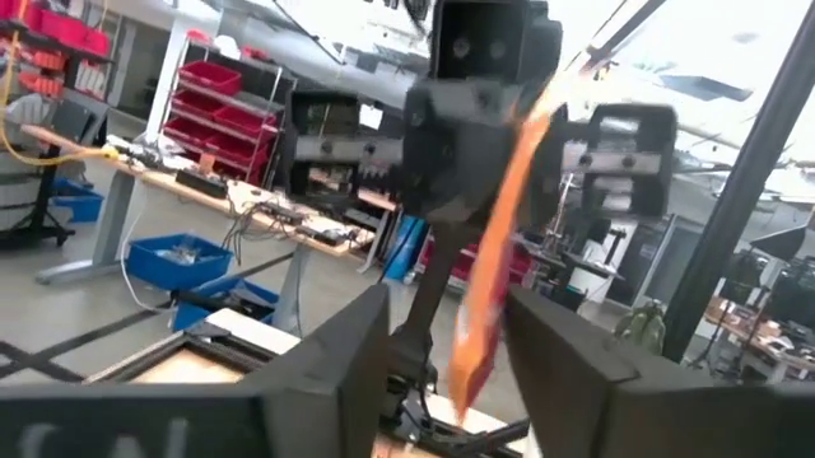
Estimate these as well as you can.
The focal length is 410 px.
Q1. How far apart are the fingertips and the orange tea packet? In millimetres, please. Reply in plain English.
A1. Distance from the fingertips to the orange tea packet: 10 mm.

